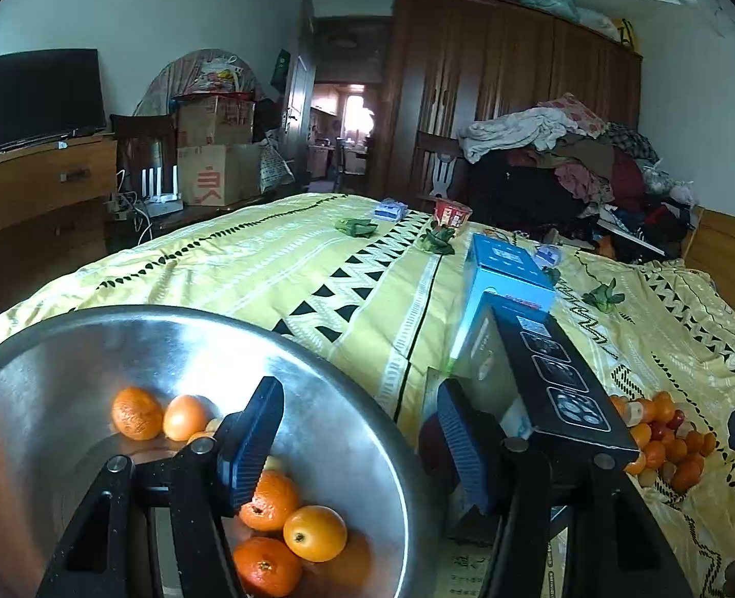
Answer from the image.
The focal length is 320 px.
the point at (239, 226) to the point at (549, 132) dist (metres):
1.60
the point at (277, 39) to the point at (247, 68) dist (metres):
0.63
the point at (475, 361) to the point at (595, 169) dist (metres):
1.64
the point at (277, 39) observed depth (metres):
1.96
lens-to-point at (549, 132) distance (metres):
1.32
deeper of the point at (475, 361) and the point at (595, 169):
point at (595, 169)
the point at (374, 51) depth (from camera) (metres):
2.49
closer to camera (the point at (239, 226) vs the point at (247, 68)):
point at (239, 226)
